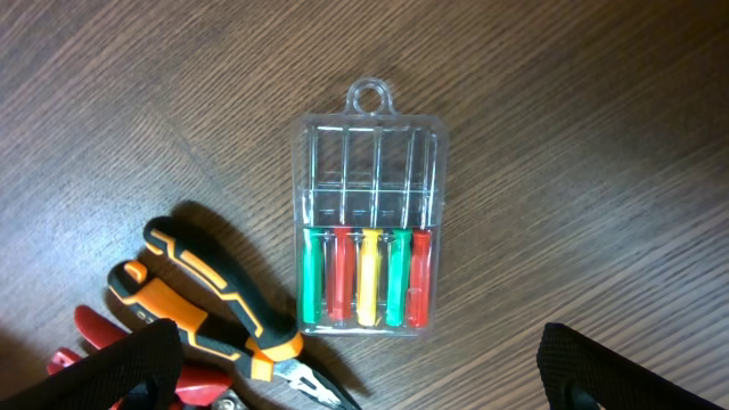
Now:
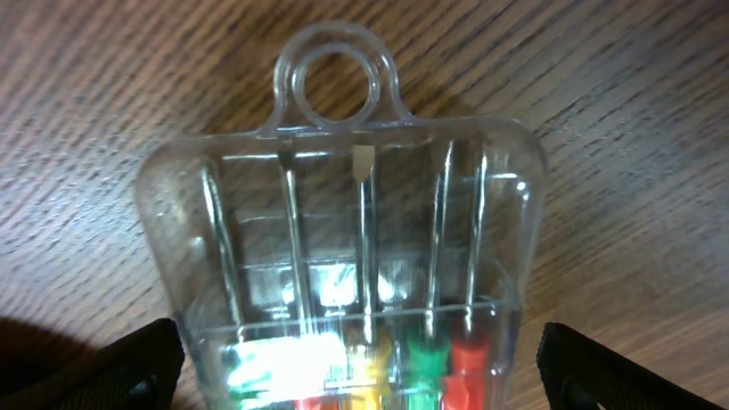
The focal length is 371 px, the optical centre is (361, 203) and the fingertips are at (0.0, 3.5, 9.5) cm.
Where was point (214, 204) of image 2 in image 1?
[313, 151]
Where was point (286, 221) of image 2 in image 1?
[342, 163]
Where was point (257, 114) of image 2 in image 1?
[336, 111]
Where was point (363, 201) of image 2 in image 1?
[378, 153]
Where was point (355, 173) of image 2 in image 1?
[376, 139]
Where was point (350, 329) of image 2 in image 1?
[365, 222]
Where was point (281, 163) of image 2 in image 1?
[344, 133]
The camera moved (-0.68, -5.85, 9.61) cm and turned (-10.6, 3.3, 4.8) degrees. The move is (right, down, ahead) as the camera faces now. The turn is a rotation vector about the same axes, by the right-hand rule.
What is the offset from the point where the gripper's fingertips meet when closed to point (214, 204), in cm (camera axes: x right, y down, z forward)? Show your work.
In image 1: (313, 151)
Lens distortion: small
With the camera's turn undone = (313, 151) rotated by (10.6, -3.3, -4.8) degrees = (281, 83)
Disparity in y = 83 - 204 = -121 px
Pixels from centre = 83 - 203 = -120 px
Depth = (focal length * move down - pixels from centre * move ahead) / disparity = (371 * (-5.85) - (-120) * 9.61) / (-121) = (-2170.35 - (-1153.2)) / (-121) = -1017.15 / (-121) = 8.4 cm
Right of the camera = (x - centre x) * depth / focal length = (214 - 361) * 8.4 / 371 = -3.3 cm
Down from the camera = (y - centre y) * depth / focal length = (204 - 203) * 8.4 / 371 = 0.0 cm
From the fingertips = (right, down, depth) - fingertips = (-3.3, 0.0, 8.4) - (0.0, 3.5, 9.5) = (-3.3, -3.5, -1.1) cm
Is that point where the fingertips would close? no
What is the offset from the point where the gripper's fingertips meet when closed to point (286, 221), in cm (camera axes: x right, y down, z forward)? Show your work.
In image 1: (342, 163)
Lens distortion: small
With the camera's turn undone = (342, 163) rotated by (10.6, -3.3, -4.8) degrees = (313, 94)
Disparity in y = 94 - 221 = -127 px
Pixels from centre = 94 - 203 = -109 px
Depth = (focal length * move down - pixels from centre * move ahead) / disparity = (371 * (-5.85) - (-109) * 9.61) / (-127) = (-2170.35 - (-1047.49)) / (-127) = -1122.86 / (-127) = 8.8 cm
Right of the camera = (x - centre x) * depth / focal length = (286 - 361) * 8.8 / 371 = -1.8 cm
Down from the camera = (y - centre y) * depth / focal length = (221 - 203) * 8.8 / 371 = 0.4 cm
From the fingertips = (right, down, depth) - fingertips = (-1.8, 0.4, 8.8) - (0.0, 3.5, 9.5) = (-1.8, -3.1, -0.7) cm
Is that point where the fingertips would close? no
